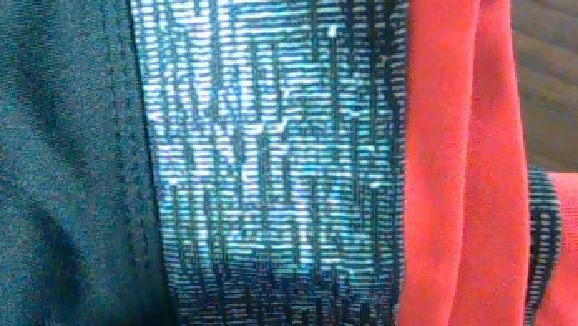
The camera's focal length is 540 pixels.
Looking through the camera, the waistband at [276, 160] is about 9.3 centimeters away.
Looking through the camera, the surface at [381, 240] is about 9.1 centimeters away.
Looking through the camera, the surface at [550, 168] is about 12.2 centimeters away.
